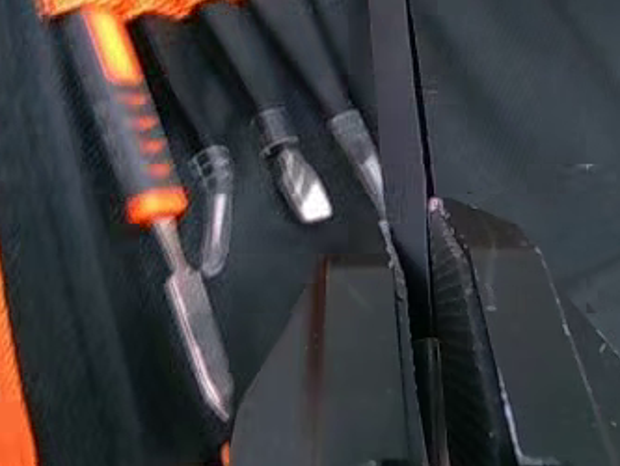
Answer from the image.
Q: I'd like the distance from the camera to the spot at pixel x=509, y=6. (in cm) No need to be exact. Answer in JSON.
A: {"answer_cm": 17}
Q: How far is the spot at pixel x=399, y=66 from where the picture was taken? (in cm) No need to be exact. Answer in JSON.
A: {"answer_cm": 12}
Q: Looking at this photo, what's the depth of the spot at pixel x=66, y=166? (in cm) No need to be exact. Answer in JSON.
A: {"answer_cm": 14}
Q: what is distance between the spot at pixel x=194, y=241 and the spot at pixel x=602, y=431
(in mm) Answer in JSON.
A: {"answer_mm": 95}
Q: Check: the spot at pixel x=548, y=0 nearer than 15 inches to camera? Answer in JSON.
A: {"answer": true}
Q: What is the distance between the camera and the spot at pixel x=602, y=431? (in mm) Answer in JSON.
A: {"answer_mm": 60}
